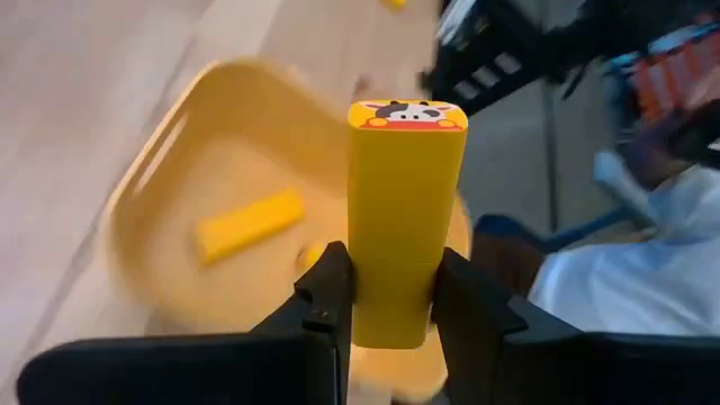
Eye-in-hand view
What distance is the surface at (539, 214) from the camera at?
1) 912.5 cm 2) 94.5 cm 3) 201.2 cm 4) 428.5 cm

3) 201.2 cm

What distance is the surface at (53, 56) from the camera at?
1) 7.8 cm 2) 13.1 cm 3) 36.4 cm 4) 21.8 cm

4) 21.8 cm

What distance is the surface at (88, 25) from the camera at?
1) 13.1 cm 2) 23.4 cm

2) 23.4 cm

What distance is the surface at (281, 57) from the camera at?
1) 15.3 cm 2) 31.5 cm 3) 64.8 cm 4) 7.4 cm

2) 31.5 cm

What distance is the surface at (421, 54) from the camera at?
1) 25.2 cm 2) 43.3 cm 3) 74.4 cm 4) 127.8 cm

2) 43.3 cm

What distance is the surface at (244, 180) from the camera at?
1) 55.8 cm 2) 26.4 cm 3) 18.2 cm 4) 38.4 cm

2) 26.4 cm

